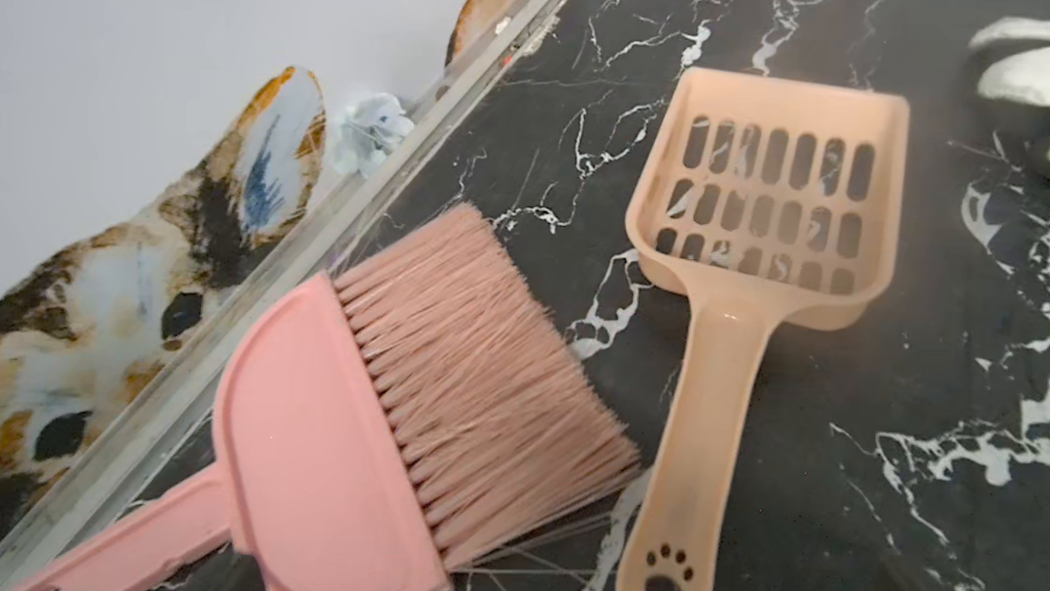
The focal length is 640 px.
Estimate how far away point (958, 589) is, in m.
0.163
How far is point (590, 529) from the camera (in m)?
0.181
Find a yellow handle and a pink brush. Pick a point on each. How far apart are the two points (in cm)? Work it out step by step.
Yellow handle: at (673, 548), depth ≈ 15.8 cm
Pink brush: at (414, 430), depth ≈ 19.9 cm
Offset in the image plane ≈ 7.7 cm
Depth offset = 19.9 − 15.8 = 4.1 cm
Distance = √(offset in the image plane² + depth offset²) = √(7.7² + 4.1²) = 8.7 cm
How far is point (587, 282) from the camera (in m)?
0.235
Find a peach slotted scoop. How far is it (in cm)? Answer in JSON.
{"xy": [767, 202], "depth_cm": 24.2}
